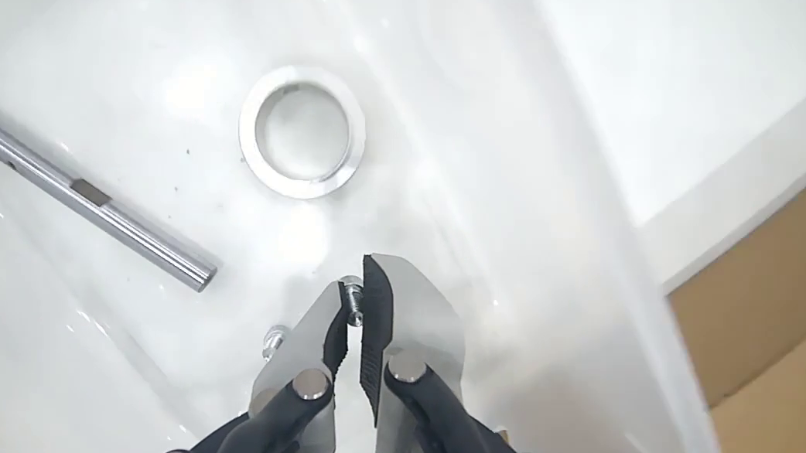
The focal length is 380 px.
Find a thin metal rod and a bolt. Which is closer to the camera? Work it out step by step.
Thin metal rod: at (25, 161), depth ≈ 15.6 cm
Bolt: at (351, 284), depth ≈ 12.6 cm
Compare the depths: 12.6 < 15.6
Closer to the camera: bolt
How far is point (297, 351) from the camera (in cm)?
9.8
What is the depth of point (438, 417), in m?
0.077
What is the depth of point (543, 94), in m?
0.166
